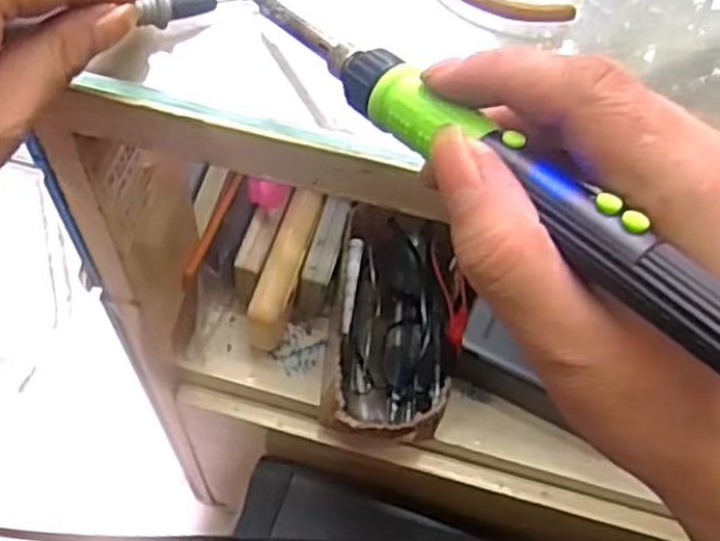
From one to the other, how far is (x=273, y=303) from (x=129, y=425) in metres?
0.618

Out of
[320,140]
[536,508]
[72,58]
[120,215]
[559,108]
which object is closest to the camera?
[559,108]

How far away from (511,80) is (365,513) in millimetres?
537

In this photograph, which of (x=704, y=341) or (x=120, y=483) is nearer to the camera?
(x=704, y=341)

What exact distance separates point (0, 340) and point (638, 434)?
112.0cm

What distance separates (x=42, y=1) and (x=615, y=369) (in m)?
0.195

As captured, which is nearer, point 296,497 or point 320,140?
point 320,140

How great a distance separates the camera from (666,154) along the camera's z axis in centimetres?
19.9

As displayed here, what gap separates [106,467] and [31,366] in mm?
194

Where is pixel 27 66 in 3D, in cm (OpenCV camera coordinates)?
(-10.3, -6.3, 24.3)

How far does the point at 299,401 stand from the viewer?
24.25 inches

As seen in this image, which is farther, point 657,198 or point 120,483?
point 120,483

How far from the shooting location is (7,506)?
3.454 ft

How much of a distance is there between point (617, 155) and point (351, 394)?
39.0 cm

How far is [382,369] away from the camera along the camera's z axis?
569 mm

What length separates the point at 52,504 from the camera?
1.060 meters

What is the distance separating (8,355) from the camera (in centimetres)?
115.2

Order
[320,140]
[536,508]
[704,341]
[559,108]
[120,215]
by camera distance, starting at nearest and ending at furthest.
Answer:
[704,341]
[559,108]
[320,140]
[120,215]
[536,508]

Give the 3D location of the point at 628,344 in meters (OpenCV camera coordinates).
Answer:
(0.067, 0.018, 0.209)

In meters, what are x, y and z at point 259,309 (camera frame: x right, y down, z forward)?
(-0.071, 0.028, 0.569)

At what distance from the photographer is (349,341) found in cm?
57.5

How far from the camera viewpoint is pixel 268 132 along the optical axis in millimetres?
297

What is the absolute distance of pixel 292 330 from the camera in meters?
0.634
